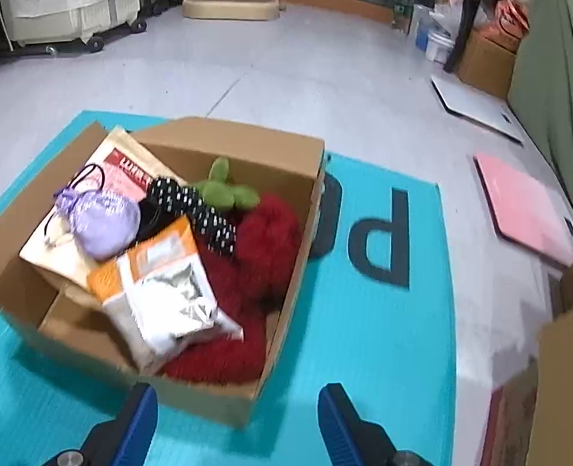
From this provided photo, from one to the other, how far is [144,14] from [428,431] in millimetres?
1572

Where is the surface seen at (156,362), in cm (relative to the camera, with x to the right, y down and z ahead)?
(-10.1, 9.9, 25.4)

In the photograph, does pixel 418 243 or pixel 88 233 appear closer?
pixel 88 233

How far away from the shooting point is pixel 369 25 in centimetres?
150.9

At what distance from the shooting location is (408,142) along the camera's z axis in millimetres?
675

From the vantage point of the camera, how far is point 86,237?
0.264 metres

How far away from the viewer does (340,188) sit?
0.507 metres

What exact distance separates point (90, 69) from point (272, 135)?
64.0 centimetres

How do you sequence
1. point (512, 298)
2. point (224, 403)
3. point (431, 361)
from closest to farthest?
point (224, 403) < point (431, 361) < point (512, 298)

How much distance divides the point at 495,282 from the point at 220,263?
388 mm

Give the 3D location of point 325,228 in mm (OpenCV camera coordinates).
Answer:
(49, -6, 449)

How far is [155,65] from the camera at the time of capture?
81.4cm

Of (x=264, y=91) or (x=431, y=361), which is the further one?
(x=264, y=91)

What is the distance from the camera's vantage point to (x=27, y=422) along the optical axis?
0.229 metres

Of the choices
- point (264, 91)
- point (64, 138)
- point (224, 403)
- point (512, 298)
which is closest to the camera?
point (224, 403)

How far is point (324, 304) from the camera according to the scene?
372 mm

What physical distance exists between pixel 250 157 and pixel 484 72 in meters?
1.168

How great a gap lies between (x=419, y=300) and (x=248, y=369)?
22.9 centimetres

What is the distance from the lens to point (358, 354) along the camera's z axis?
1.108 feet

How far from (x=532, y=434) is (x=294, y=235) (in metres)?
0.254

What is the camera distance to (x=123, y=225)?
279 millimetres

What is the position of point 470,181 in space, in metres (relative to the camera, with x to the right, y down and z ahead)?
(0.352, -0.110, 0.625)

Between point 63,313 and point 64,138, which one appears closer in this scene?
point 63,313
